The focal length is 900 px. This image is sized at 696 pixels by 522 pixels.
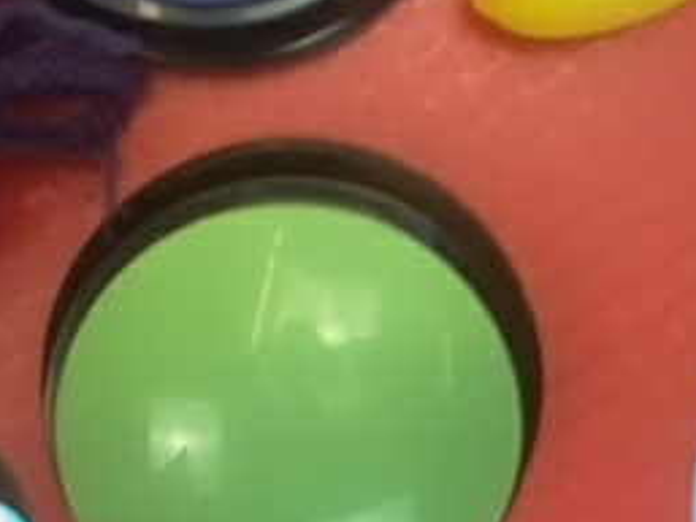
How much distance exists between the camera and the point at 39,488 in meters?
0.169

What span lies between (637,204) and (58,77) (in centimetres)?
10.3

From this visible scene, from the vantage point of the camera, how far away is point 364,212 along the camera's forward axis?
133mm

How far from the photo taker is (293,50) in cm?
14.5

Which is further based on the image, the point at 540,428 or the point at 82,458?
the point at 540,428

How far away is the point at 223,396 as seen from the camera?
13.3cm

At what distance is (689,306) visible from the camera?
0.166 meters

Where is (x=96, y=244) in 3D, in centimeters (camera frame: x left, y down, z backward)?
(4.1, -0.2, -14.8)

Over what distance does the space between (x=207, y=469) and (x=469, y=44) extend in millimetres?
84

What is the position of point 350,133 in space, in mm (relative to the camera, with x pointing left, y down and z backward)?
(0, -22, -159)

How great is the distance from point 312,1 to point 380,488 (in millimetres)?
74

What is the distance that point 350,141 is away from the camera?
159mm

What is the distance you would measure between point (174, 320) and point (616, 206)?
0.270 ft

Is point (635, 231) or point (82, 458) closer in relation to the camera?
point (82, 458)

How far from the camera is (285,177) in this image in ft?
0.455

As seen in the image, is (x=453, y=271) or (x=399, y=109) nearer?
(x=453, y=271)

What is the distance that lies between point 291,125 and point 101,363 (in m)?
0.053

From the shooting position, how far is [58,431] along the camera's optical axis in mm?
136

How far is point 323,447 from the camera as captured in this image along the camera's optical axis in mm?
134

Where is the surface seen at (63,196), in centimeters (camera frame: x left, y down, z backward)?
(5.1, -1.1, -16.1)

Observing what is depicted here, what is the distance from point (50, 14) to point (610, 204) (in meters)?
0.102
